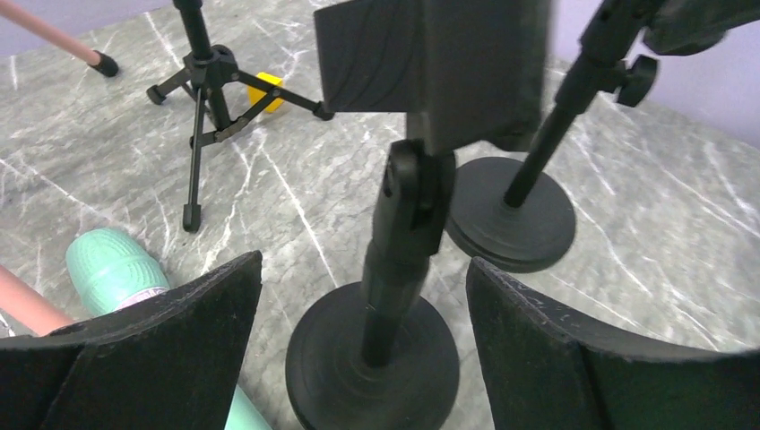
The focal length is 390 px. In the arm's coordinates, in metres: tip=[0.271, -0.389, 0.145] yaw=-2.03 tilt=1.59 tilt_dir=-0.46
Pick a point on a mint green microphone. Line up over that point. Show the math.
Mint green microphone: at (117, 275)
Going straight down, the gripper lands at: (363, 262)
Gap right in the image ≈ -0.141 m
Gap up in the image ≈ 0.035 m (as if seen from straight overhead; perspective puts the point's pixel below the landing spot)
Image right, in the arm's axes = (cos(yaw), sin(yaw)) = (cos(-2.03), sin(-2.03)) = (-0.443, -0.896)
Image up, in the arm's axes = (-sin(yaw), cos(yaw)) = (0.896, -0.443)
Move = gap right * image right + gap up * image up = -0.141 * (-0.443, -0.896) + 0.035 * (0.896, -0.443) = (0.094, 0.111) m
New position = tip + move = (0.271, -0.389) + (0.094, 0.111) = (0.365, -0.278) m
Length of the move = sqrt(0.094^2 + 0.111^2) = 0.145 m
Lined up before moving (within 0.02 m)? 0.145 >= 0.02, so no
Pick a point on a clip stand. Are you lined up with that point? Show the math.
Clip stand: at (373, 358)
Going straight down, the gripper lands at: (363, 262)
Gap right in the image ≈ 0.013 m
Gap up in the image ≈ -0.001 m
Image right, in the arm's axes = (cos(yaw), sin(yaw)) = (cos(-2.03), sin(-2.03)) = (-0.443, -0.896)
Image up, in the arm's axes = (-sin(yaw), cos(yaw)) = (0.896, -0.443)
Move = gap right * image right + gap up * image up = 0.013 * (-0.443, -0.896) + (-0.001) * (0.896, -0.443) = (-0.007, -0.011) m
New position = tip + move = (0.271, -0.389) + (-0.007, -0.011) = (0.264, -0.400) m
Length of the move = sqrt((-0.007)^2 + (-0.011)^2) = 0.013 m
Lined up (within 0.02 m)? 0.013 < 0.02, so yes
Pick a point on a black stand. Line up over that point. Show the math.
Black stand: at (210, 71)
Going straight down, the gripper lands at: (363, 262)
Gap right in the image ≈ -0.119 m
Gap up in the image ≈ 0.185 m
Image right, in the arm's axes = (cos(yaw), sin(yaw)) = (cos(-2.03), sin(-2.03)) = (-0.443, -0.896)
Image up, in the arm's axes = (-sin(yaw), cos(yaw)) = (0.896, -0.443)
Move = gap right * image right + gap up * image up = -0.119 * (-0.443, -0.896) + 0.185 * (0.896, -0.443) = (0.218, 0.025) m
New position = tip + move = (0.271, -0.389) + (0.218, 0.025) = (0.489, -0.364) m
Length of the move = sqrt(0.218^2 + 0.025^2) = 0.219 m
Lined up before moving (within 0.02 m)? 0.219 >= 0.02, so no
